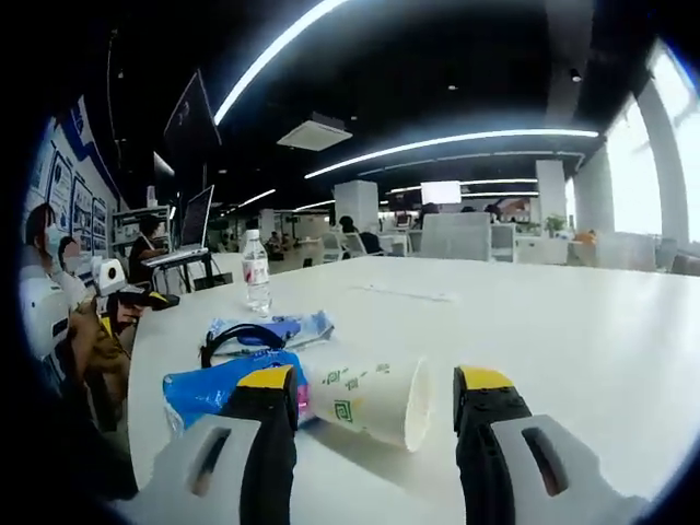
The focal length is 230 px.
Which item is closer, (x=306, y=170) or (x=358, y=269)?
(x=358, y=269)

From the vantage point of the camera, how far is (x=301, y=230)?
214.18 inches

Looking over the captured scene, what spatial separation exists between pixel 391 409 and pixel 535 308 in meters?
0.40

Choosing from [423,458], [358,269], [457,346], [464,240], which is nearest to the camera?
[423,458]

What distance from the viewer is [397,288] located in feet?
2.02

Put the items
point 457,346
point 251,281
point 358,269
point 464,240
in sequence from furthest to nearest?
point 464,240
point 358,269
point 251,281
point 457,346

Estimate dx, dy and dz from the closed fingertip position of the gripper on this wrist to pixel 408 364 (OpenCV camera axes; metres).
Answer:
(0.012, 0.011, 0.017)

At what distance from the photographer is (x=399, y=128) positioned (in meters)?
3.64

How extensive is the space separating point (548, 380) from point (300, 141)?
163.87 inches

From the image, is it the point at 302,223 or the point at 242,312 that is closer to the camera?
the point at 242,312

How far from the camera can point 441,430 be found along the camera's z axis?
0.15 meters

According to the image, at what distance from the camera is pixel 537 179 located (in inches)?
168.53

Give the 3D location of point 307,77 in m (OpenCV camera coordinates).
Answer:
(-0.794, -2.277, 2.025)

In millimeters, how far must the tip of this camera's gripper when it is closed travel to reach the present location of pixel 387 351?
179

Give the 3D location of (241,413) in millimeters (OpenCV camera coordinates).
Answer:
(-48, 54, 61)

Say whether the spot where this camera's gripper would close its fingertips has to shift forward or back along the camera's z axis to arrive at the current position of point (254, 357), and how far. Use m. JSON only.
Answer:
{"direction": "forward", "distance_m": 0.042}

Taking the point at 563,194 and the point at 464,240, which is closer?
the point at 464,240

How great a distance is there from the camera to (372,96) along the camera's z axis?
8.642 feet

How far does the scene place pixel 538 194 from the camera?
14.243 ft

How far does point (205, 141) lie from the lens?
60.5cm

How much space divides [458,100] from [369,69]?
144.3 centimetres

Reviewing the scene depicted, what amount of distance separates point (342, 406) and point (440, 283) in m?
0.54

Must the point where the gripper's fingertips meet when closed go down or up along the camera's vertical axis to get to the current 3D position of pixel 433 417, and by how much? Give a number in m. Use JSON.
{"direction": "down", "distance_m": 0.078}

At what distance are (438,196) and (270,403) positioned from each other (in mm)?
3885

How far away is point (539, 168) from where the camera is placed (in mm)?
4220

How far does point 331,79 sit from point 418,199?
2.53 metres

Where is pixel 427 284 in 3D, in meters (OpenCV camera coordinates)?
(0.147, 0.052, 0.631)
